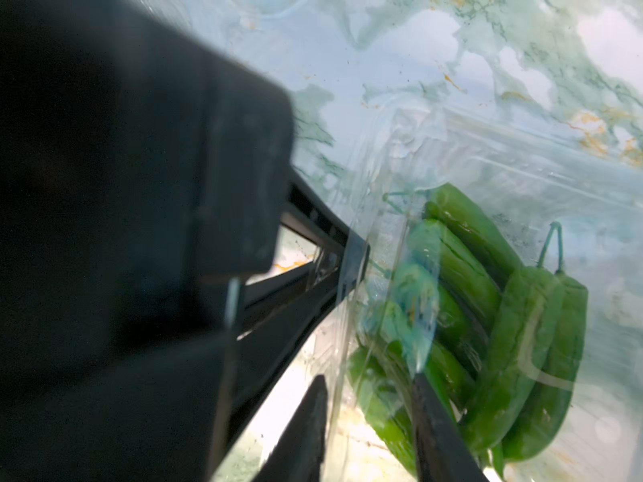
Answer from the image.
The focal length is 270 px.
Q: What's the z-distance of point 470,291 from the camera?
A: 11.3 centimetres.
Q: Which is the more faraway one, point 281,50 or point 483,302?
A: Point 281,50.
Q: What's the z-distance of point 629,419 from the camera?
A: 13.4 centimetres.
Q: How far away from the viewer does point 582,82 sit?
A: 14.6 centimetres.
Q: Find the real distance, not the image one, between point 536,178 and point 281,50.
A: 17.4 centimetres.
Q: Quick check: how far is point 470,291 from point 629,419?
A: 13.8 centimetres.
